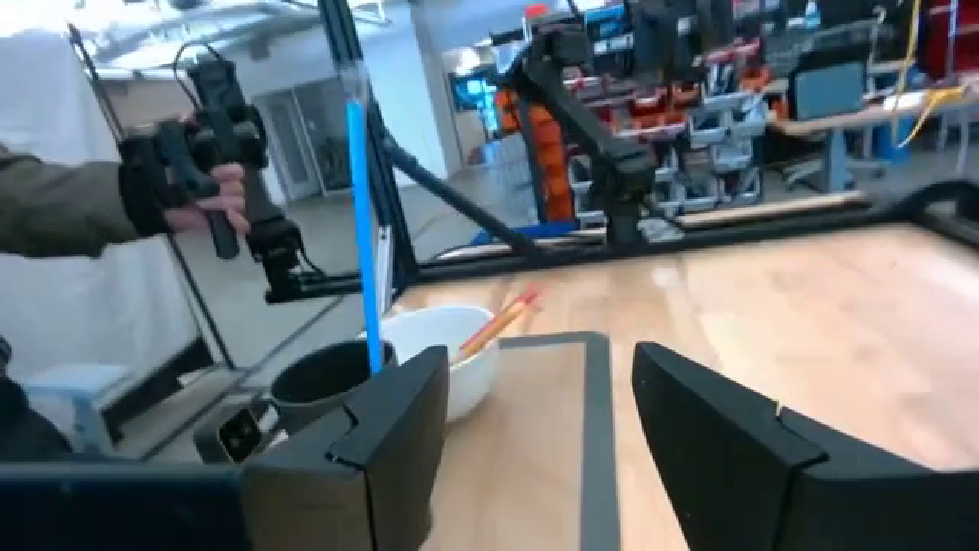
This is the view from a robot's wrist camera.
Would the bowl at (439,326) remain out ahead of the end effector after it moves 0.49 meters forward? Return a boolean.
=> false
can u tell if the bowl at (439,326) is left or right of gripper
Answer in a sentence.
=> To grasp the bowl at (439,326), the jaws have to slide left.
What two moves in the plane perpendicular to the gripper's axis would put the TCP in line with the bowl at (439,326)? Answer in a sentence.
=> Aligning the claw with the bowl at (439,326) in the gripper's own frame takes 0.064 meters to the left and 0.172 meters down.
